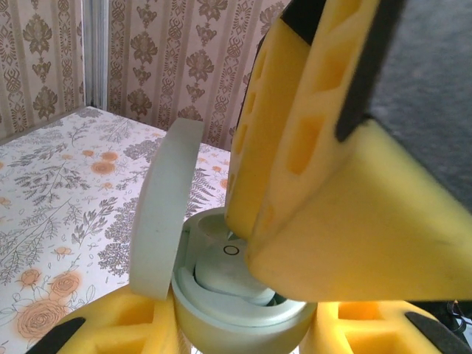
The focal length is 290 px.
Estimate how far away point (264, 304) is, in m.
0.067
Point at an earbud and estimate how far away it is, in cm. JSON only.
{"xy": [225, 273], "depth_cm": 6.9}
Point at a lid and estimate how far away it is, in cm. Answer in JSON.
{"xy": [165, 210], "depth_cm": 5.5}
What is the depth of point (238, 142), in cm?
9.1
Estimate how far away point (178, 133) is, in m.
0.070
